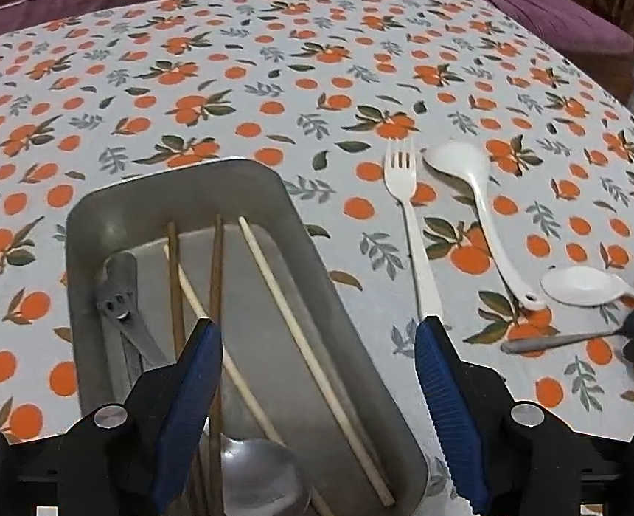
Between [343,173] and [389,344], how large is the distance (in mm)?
143

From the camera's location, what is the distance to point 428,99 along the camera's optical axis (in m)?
0.415

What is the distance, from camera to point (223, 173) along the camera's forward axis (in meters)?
0.259

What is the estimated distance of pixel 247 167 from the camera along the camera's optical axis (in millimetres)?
258

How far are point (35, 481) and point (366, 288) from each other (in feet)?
0.741

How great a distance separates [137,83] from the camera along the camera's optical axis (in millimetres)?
402

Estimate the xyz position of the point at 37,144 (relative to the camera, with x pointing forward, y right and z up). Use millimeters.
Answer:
(337, -248, 95)

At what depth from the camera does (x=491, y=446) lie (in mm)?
76

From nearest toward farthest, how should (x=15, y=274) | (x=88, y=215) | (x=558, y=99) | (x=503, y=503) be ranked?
(x=503, y=503), (x=88, y=215), (x=15, y=274), (x=558, y=99)

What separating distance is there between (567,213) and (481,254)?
0.334 ft

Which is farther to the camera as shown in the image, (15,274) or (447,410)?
(15,274)

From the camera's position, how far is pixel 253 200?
275 millimetres

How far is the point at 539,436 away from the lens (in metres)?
0.073

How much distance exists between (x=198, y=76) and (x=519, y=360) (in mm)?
377

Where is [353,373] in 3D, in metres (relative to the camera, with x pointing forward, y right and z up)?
(0.222, 0.018, -0.058)

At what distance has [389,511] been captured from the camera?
0.630 feet

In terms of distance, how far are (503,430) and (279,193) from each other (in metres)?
0.199

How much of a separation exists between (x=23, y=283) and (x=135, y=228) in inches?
3.48

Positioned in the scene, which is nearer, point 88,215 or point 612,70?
point 88,215

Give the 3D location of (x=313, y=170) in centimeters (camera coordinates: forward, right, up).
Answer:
(33.6, -0.3, 6.5)

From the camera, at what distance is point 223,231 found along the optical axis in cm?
28.9

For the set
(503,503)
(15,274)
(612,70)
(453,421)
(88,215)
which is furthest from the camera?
(612,70)

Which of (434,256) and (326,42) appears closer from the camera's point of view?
(434,256)
